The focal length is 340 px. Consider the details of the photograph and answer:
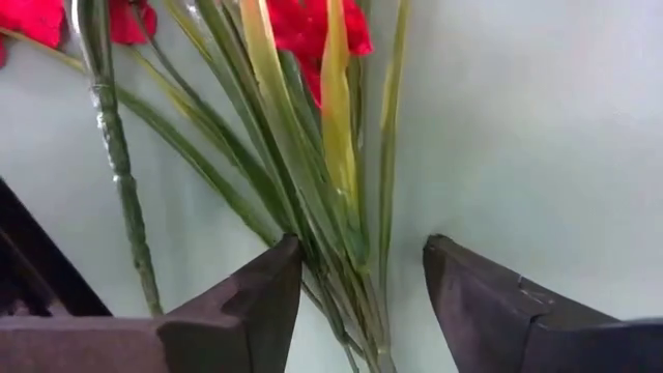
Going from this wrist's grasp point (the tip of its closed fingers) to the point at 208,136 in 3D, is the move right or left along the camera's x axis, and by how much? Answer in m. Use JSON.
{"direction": "left", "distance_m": 0.045}

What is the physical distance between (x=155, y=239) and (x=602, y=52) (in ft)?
0.446

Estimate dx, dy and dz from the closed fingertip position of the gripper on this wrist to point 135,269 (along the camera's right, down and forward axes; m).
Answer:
(-0.077, 0.008, 0.002)

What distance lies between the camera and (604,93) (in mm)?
83

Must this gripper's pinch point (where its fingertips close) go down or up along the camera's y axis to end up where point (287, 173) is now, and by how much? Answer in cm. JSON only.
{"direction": "up", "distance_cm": 2.3}

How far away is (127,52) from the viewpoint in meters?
0.090

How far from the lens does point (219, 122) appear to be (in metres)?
0.092

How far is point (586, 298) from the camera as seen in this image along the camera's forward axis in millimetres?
101

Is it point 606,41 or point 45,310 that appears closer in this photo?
point 606,41

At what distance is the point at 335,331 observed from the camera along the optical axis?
0.361 feet

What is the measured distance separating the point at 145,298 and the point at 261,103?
8.1 cm

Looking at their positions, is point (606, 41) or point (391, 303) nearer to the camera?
point (606, 41)

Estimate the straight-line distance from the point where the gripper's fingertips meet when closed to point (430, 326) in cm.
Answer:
3.5

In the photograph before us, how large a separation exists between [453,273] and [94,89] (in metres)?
0.105

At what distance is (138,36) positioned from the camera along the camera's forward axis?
0.086m

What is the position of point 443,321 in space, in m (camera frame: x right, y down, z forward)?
(0.030, 0.036, 0.091)

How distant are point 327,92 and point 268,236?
0.156ft

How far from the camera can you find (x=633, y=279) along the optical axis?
0.098 metres

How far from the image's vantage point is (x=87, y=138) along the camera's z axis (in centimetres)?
10.0

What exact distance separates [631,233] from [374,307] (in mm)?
76

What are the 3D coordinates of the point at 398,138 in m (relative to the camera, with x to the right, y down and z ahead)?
(0.018, -0.014, 0.093)

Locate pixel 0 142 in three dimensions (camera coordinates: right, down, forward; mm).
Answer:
(-104, -15, 104)

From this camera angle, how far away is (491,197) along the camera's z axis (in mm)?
96

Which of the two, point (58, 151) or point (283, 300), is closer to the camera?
point (283, 300)

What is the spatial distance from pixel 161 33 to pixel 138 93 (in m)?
0.018
